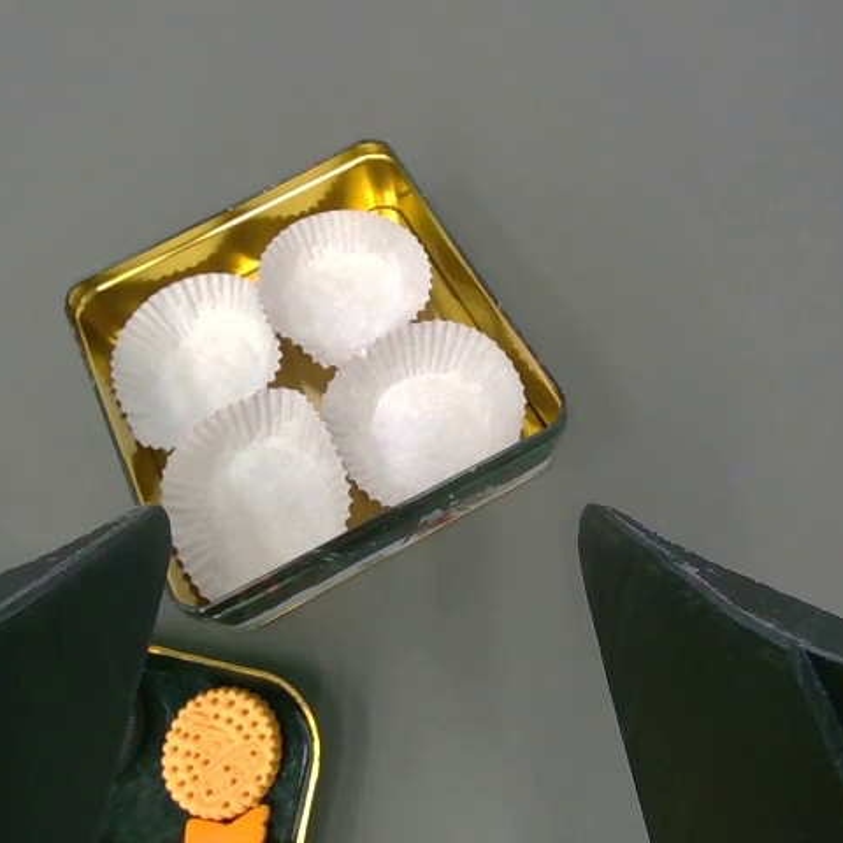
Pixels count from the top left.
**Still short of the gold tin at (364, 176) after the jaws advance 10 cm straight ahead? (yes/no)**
yes

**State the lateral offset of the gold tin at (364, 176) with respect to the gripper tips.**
0.8 cm to the left

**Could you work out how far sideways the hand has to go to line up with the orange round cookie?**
6.3 cm to the left

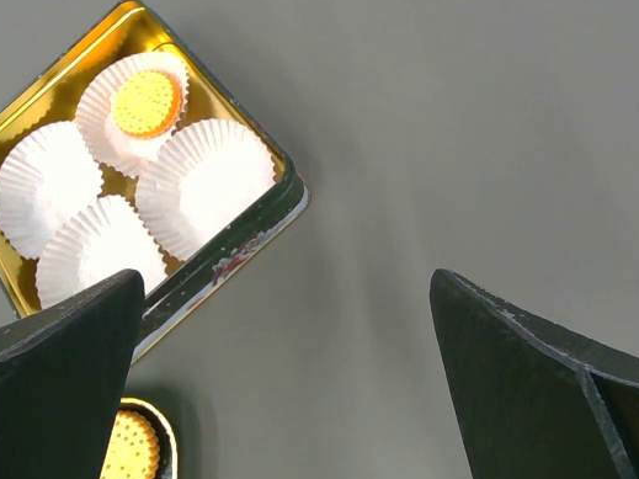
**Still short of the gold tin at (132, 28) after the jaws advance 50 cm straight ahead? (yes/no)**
no

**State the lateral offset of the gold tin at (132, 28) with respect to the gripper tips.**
10.7 cm to the left

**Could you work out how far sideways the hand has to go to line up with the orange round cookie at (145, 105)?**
9.8 cm to the left

